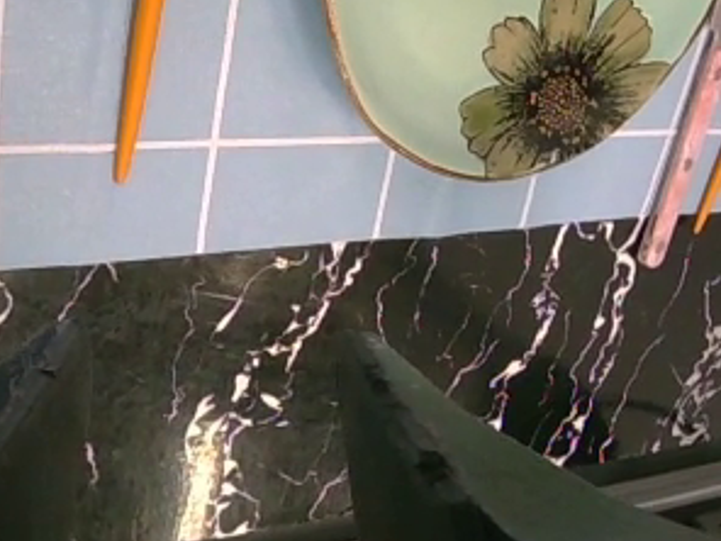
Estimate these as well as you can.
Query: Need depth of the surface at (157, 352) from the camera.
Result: 38.4 centimetres
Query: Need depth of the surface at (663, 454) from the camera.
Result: 64.0 centimetres
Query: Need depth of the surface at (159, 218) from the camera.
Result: 35.3 centimetres
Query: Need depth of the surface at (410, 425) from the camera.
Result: 10.4 centimetres
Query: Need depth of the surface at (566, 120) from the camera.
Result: 42.1 centimetres
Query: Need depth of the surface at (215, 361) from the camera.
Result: 40.3 centimetres
